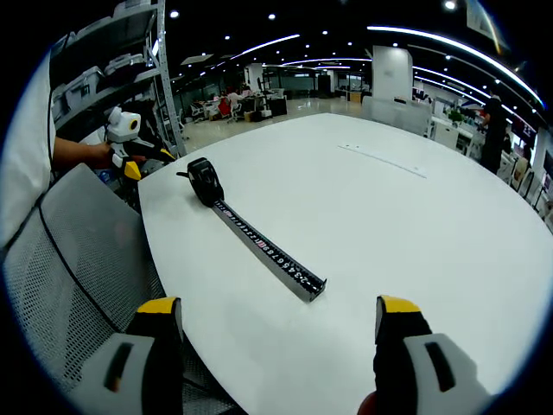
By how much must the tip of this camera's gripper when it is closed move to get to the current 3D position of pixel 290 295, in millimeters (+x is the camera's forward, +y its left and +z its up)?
(72, -9, -33)

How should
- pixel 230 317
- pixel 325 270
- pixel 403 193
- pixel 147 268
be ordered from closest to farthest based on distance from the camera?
1. pixel 230 317
2. pixel 325 270
3. pixel 147 268
4. pixel 403 193

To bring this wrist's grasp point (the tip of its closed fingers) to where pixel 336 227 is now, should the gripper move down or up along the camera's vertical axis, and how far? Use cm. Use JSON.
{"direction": "up", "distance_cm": 4.0}

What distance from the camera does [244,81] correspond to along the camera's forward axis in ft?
16.436

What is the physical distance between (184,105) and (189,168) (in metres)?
6.432

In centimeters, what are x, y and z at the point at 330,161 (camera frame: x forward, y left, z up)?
(46.0, -13.4, 13.9)

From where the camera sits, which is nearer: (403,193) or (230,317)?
(230,317)

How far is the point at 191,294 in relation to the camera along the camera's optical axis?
20.1cm

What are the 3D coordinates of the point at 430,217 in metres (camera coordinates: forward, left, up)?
(0.265, -0.292, -0.007)

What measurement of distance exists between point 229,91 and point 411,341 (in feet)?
21.548

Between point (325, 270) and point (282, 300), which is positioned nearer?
point (282, 300)

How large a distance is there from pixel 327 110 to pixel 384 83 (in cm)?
229.5

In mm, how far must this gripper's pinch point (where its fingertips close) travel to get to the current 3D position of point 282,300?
77

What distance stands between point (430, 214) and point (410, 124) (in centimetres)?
92.4

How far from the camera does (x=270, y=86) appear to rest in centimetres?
512.5

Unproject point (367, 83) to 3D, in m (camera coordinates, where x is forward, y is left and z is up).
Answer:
(4.600, -3.038, 4.509)

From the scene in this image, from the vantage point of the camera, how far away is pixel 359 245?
0.794 feet

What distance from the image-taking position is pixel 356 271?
0.691 feet

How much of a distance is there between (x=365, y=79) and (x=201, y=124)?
5732 mm

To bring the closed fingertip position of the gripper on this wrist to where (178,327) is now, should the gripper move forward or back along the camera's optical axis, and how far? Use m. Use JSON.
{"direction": "back", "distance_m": 0.048}

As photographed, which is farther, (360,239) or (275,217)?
(275,217)

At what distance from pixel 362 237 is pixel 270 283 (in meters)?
0.150

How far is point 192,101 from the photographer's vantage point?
4.804 m

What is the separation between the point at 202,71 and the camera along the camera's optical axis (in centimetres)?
437.4

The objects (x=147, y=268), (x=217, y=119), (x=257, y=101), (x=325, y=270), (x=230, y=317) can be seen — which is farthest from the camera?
(x=217, y=119)

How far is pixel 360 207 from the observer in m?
0.304

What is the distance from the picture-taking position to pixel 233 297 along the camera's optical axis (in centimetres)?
19.8
